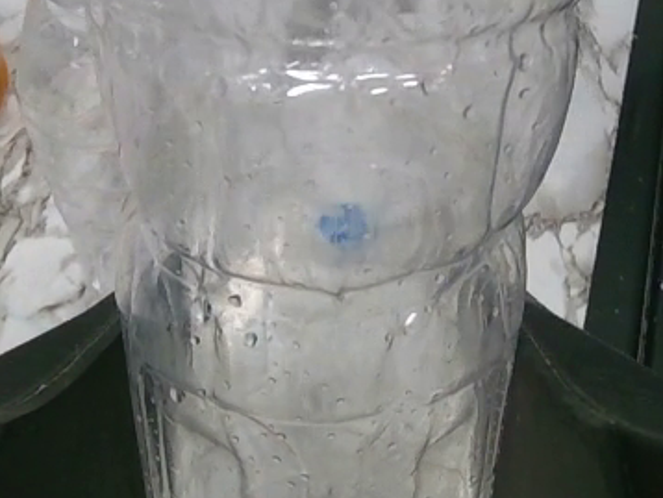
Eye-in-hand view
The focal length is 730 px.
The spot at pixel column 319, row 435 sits 85 mm from the camera.
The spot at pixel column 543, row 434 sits 82 mm from the camera.
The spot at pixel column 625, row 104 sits 458 mm from the camera.
